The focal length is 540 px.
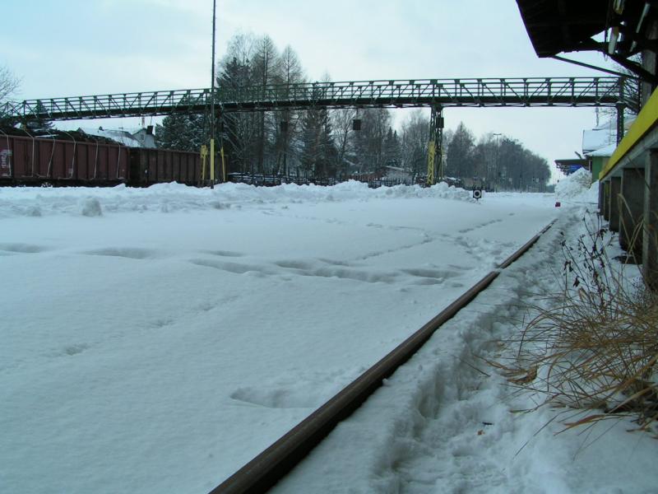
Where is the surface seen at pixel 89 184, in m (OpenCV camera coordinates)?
(-11.86, -3.11, 26.64)

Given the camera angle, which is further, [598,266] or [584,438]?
[598,266]

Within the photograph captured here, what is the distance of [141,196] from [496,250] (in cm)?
1037

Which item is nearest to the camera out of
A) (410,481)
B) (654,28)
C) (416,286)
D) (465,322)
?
(410,481)

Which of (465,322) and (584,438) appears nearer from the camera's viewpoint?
(584,438)

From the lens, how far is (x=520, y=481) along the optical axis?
7.52 ft

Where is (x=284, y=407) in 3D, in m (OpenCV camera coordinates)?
(-0.23, 0.85, 2.86)

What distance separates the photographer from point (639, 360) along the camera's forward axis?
270 centimetres

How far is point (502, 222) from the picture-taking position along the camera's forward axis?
55.4 ft

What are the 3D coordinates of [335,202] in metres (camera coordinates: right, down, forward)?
(0.22, -1.60, 19.53)

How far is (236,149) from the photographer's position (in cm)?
5900

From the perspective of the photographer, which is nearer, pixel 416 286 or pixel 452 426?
pixel 452 426

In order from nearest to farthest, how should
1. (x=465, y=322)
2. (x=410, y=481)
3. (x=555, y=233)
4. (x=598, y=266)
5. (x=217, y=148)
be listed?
(x=410, y=481) → (x=465, y=322) → (x=598, y=266) → (x=555, y=233) → (x=217, y=148)

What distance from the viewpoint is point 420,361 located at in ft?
11.6

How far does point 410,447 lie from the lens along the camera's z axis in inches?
99.7

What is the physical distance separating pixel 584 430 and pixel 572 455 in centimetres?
23

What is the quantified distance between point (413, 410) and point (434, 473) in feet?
1.64

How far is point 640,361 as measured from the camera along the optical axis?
2.80m

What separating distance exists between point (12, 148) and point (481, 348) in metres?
24.1

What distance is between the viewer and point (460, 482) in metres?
2.30

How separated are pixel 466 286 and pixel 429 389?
3317mm

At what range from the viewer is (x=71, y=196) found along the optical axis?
14.1 metres

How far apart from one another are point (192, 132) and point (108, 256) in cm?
6225
